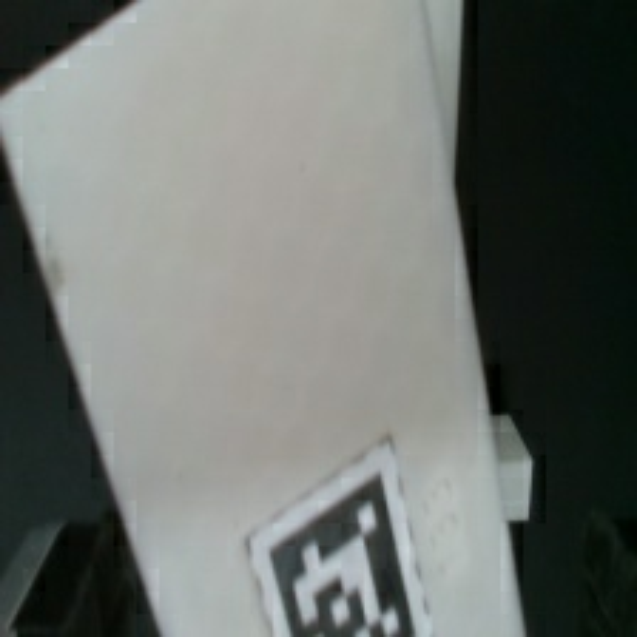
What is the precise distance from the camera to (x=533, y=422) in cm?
26.4

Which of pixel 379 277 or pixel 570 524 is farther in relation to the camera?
pixel 570 524

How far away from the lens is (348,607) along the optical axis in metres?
0.082

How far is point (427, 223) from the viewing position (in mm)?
70

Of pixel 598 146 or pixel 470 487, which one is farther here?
pixel 598 146

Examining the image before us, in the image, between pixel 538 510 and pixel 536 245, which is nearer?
pixel 536 245

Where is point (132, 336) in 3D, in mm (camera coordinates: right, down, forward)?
(-30, 2, 72)

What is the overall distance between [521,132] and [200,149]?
20.9cm

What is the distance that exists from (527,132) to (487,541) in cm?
18.7

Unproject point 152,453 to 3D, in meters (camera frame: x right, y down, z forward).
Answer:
(-0.029, 0.013, 0.076)

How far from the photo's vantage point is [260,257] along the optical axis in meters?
0.070

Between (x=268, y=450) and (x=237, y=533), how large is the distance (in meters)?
0.011

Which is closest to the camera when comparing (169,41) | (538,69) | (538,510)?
(169,41)

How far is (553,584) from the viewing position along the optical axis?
28.6 centimetres

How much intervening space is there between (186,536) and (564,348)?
0.240 meters

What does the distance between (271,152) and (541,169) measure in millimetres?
211

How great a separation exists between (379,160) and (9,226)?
24.0 cm

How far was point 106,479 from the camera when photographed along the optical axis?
264 mm

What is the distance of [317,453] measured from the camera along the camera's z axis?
0.077 metres

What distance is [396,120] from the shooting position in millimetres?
67

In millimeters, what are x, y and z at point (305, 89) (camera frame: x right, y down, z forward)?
(-3, -19, 66)

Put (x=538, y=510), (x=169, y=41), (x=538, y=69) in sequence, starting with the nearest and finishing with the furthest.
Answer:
(x=169, y=41) → (x=538, y=69) → (x=538, y=510)

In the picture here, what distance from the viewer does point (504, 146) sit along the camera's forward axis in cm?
23.4
